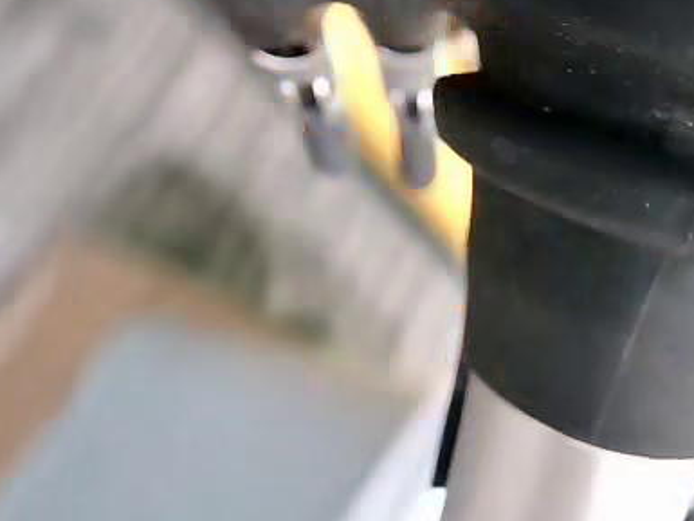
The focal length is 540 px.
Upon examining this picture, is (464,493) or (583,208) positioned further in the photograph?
(464,493)

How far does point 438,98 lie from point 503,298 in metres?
0.03

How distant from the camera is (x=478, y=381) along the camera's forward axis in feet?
0.25

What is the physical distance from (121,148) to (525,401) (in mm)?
555

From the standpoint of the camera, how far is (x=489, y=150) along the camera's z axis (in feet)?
0.20

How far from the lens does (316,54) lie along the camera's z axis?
0.384 ft

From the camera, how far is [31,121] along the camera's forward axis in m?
0.51

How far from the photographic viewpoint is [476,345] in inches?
2.95

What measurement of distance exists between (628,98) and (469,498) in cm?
6.9

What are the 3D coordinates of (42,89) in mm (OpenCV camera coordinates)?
(-249, -141, 508)

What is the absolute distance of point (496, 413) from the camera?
7.6 centimetres

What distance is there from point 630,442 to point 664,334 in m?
0.02

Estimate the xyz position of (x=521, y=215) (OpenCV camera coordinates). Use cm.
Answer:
(2.1, -0.5, 6.2)

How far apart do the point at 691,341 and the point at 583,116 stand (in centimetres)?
2.9

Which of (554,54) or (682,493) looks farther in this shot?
(682,493)

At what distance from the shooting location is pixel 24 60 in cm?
49.5

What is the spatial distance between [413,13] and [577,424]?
2.84 inches

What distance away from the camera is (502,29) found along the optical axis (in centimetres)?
5.7

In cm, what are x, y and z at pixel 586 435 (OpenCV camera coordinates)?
(3.3, 2.4, 6.9)

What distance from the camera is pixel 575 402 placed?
0.07 meters
